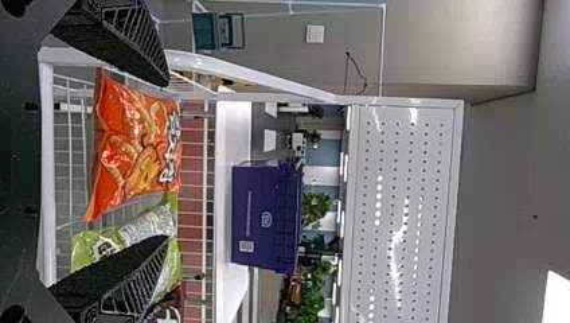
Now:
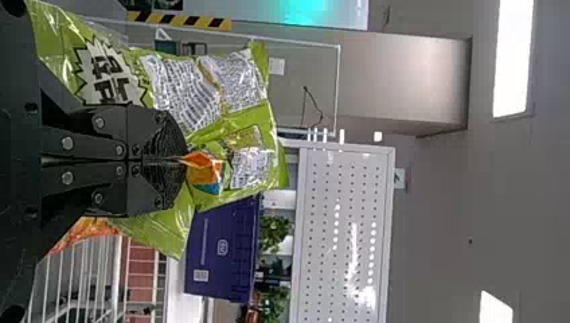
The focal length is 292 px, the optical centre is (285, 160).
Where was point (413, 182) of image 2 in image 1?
[466, 155]
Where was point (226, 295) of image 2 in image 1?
[271, 265]
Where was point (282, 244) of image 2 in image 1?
[324, 220]
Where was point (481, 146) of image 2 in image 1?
[555, 110]
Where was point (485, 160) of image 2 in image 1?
[559, 127]
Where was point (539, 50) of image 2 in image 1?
out of view
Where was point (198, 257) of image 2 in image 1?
[243, 228]
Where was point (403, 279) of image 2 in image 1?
[453, 256]
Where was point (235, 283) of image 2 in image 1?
[280, 254]
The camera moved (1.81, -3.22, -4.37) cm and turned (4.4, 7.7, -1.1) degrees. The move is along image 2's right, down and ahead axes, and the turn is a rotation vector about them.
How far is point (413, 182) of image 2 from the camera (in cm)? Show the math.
In image 1: (466, 155)
Lens distortion: small
Corrected for the turn = (466, 155) rotated by (-4.4, -7.7, 1.1) degrees = (416, 180)
Parallax in x = 416 - 413 = 3 px, too small to triangulate
Estimated depth ≈ 308.3 cm
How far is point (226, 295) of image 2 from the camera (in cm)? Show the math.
In image 1: (271, 265)
Lens distortion: small
Corrected for the turn = (271, 265) rotated by (-4.4, -7.7, 1.1) degrees = (228, 292)
Parallax in y = 292 - 295 = -3 px, too small to triangulate
Estimated depth ≈ 140.3 cm
